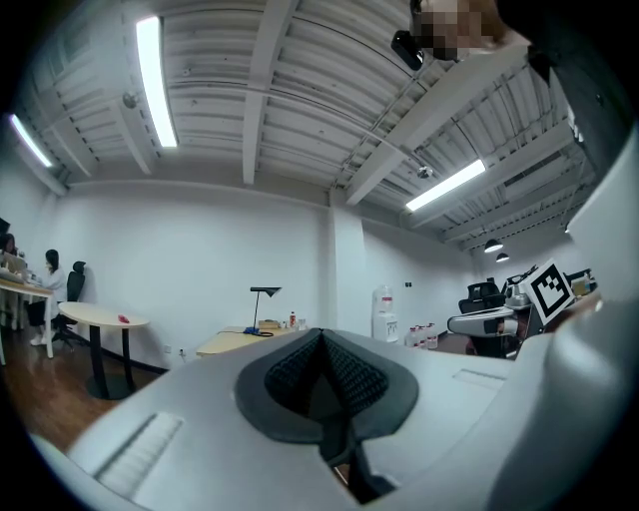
how far away is the table located at (237,341) from the camera in this shot
I need it in feet. Roughly is fine. Say it as you would aloud. Answer: three feet
Work out whether the spot at pixel (402,196) or the spot at pixel (434,285) is the more distant one. Answer: the spot at pixel (434,285)
the depth at the spot at pixel (244,220) (feet)? Roughly is fine. Say it as you would aloud. Answer: six feet
